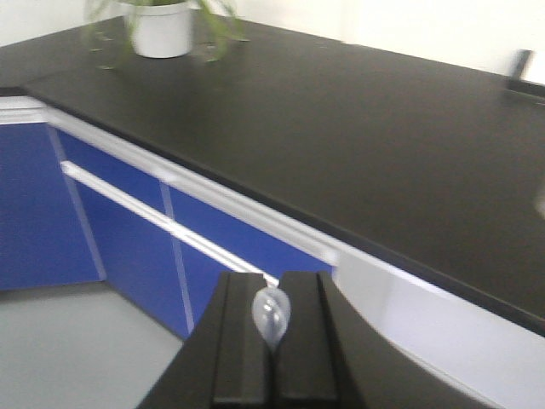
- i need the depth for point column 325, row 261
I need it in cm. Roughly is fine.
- 62 cm
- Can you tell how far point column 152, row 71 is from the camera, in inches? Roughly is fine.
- 39 in
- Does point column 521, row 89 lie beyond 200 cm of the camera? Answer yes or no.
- no
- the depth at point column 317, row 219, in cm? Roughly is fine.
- 56 cm
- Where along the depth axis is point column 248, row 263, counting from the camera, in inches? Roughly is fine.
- 30 in
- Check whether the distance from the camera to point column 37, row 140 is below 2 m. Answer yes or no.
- yes
